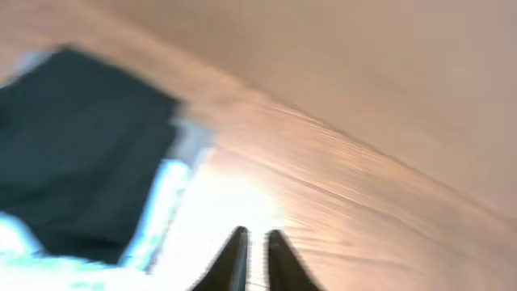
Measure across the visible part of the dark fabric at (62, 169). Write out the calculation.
True size ≈ 20.0 cm
Endpoints: (35, 235), (107, 65)
Size in pixels = √((107 - 35)² + (235 - 65)²) = 185 px
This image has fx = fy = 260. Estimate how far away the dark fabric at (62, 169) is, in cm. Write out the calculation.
Depth = focal length · true size / size in pixels = 260 · 20.0 / 185 = 28.1 cm
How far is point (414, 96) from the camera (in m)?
0.475
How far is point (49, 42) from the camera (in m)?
0.440
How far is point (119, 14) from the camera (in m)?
0.494
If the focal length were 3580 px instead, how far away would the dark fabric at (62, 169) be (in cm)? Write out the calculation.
Depth = focal length · true size / size in pixels = 3580 · 20.0 / 185 = 387.0 cm
